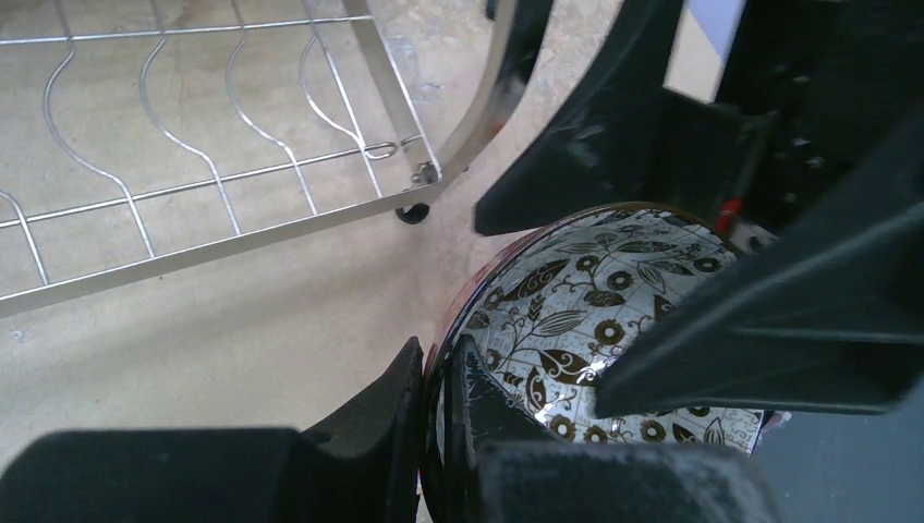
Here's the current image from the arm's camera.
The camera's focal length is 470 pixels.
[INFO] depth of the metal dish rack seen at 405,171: 32.5 cm.
